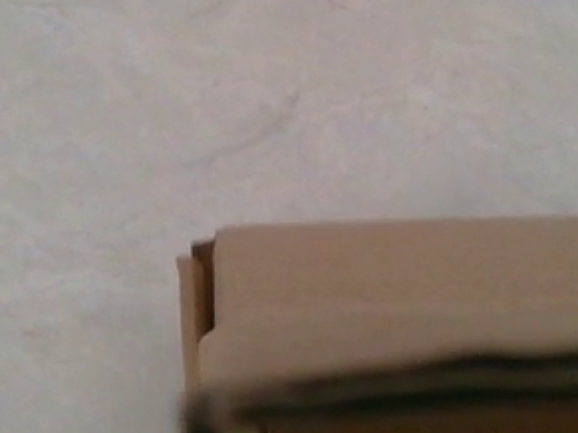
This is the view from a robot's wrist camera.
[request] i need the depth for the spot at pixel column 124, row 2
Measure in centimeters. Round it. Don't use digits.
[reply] thirty-six centimetres
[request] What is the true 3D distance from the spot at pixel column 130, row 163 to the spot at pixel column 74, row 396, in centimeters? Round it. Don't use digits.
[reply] ten centimetres
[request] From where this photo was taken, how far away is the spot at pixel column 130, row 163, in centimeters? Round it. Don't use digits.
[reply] thirty centimetres
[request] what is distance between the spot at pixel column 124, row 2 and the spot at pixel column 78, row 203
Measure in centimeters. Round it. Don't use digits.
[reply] twelve centimetres
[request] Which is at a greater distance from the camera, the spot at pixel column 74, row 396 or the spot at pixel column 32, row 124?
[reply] the spot at pixel column 32, row 124
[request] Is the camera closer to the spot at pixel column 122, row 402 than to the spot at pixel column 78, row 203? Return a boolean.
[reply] true
